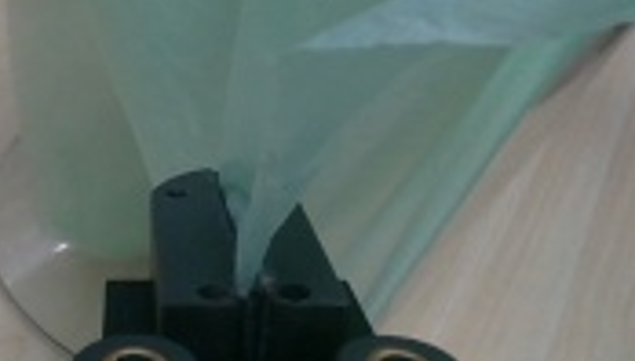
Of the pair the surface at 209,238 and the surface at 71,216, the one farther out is the surface at 71,216.
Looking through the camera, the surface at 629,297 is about 32 cm away.
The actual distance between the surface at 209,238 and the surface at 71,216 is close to 11 cm.
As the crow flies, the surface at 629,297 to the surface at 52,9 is 25 cm.
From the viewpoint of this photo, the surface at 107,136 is 17 cm away.
